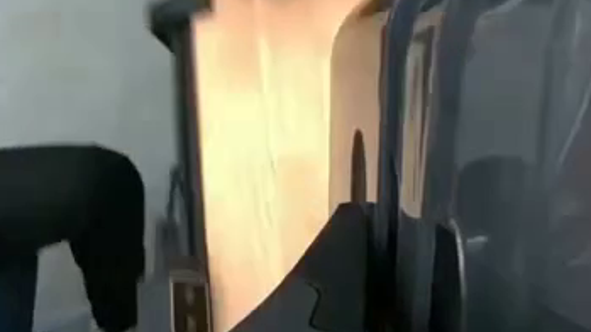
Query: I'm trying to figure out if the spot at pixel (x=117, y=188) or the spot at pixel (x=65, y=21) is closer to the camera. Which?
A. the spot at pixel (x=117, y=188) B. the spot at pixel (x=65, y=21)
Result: A
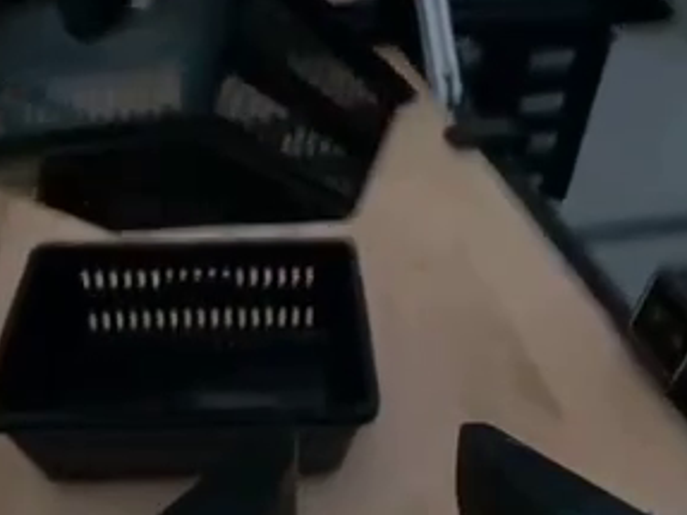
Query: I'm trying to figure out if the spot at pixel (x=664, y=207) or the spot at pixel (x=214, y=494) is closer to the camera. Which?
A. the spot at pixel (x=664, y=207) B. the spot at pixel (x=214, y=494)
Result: B
